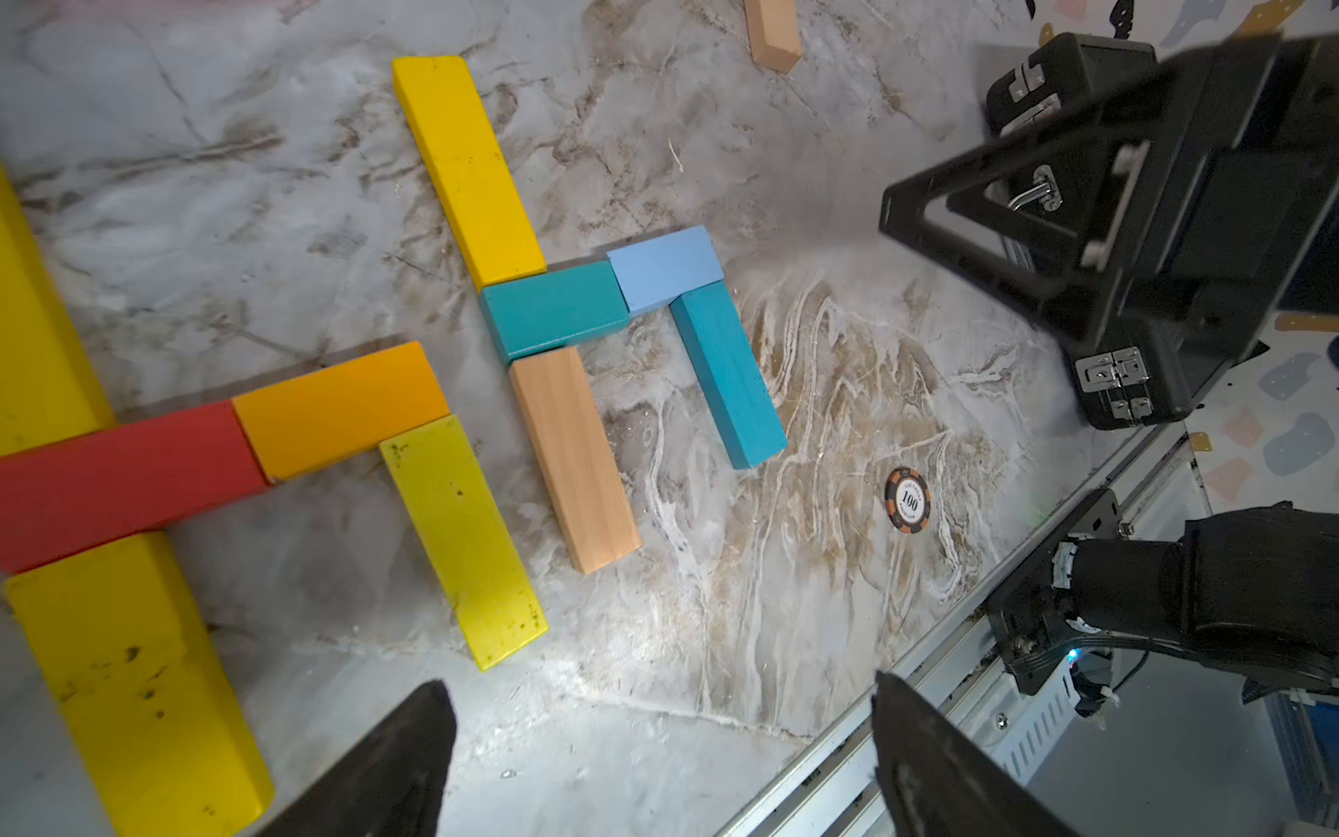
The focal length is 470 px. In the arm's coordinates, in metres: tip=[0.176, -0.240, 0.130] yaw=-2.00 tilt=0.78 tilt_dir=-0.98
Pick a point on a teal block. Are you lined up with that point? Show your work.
Teal block: pixel (704, 312)
Where the gripper would land, going straight down: (541, 616)
Error right in the image ≈ 0.076 m
Error up in the image ≈ 0.133 m
Image right, in the arm's axes = (cos(yaw), sin(yaw)) = (cos(-2.00), sin(-2.00)) = (-0.416, -0.909)
Image up, in the arm's axes = (-sin(yaw), cos(yaw)) = (0.909, -0.416)
Move = error right × image right + error up × image up = 0.076 × (-0.416, -0.909) + 0.133 × (0.909, -0.416) = (0.089, -0.124) m
New position = tip + move = (0.176, -0.240) + (0.089, -0.124) = (0.265, -0.364) m
Length of the move = √(0.089² + (-0.124)²) = 0.153 m
Lined up (within 0.02 m)? 0.153 ≥ 0.02, so no
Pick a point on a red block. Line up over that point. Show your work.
Red block: pixel (114, 483)
Where the gripper would land, going straight down: (541, 616)
Error right in the image ≈ -0.128 m
Error up in the image ≈ 0.046 m
Image right, in the arm's axes = (cos(yaw), sin(yaw)) = (cos(-2.00), sin(-2.00)) = (-0.416, -0.909)
Image up, in the arm's axes = (-sin(yaw), cos(yaw)) = (0.909, -0.416)
Move = error right × image right + error up × image up = -0.128 × (-0.416, -0.909) + 0.046 × (0.909, -0.416) = (0.095, 0.097) m
New position = tip + move = (0.176, -0.240) + (0.095, 0.097) = (0.271, -0.143) m
Length of the move = √(0.095² + 0.097²) = 0.136 m
Lined up to begin with (within 0.02 m)? 0.136 ≥ 0.02, so no
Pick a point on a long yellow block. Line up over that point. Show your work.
Long yellow block: pixel (434, 85)
Where the gripper would land, going straight down: (541, 616)
Error right in the image ≈ -0.053 m
Error up in the image ≈ 0.201 m
Image right, in the arm's axes = (cos(yaw), sin(yaw)) = (cos(-2.00), sin(-2.00)) = (-0.416, -0.909)
Image up, in the arm's axes = (-sin(yaw), cos(yaw)) = (0.909, -0.416)
Move = error right × image right + error up × image up = -0.053 × (-0.416, -0.909) + 0.201 × (0.909, -0.416) = (0.205, -0.035) m
New position = tip + move = (0.176, -0.240) + (0.205, -0.035) = (0.381, -0.275) m
Length of the move = √(0.205² + (-0.035)²) = 0.208 m
Lined up to begin with (within 0.02 m)? 0.208 ≥ 0.02, so no
